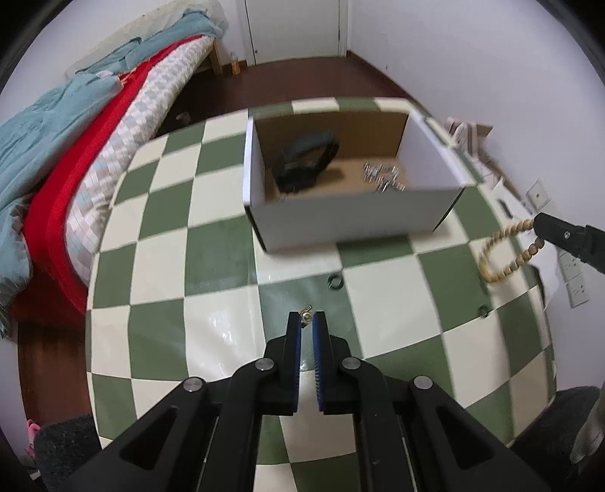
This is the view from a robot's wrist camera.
The Euclidean distance from the open white cardboard box seen at (352, 212) to the surface at (274, 77) measures 1814 millimetres.
Of the open white cardboard box seen at (352, 212) and the surface at (436, 136), the shallower in depth is the open white cardboard box seen at (352, 212).
Of the surface at (330, 345) and the surface at (165, 130), the one sitting further away is the surface at (165, 130).
Of the surface at (483, 313) and the surface at (274, 77), the camera is closer to the surface at (483, 313).
Looking through the camera, the surface at (499, 274) is about 165 millimetres away.
The camera depth at the surface at (382, 370) is 167 millimetres.
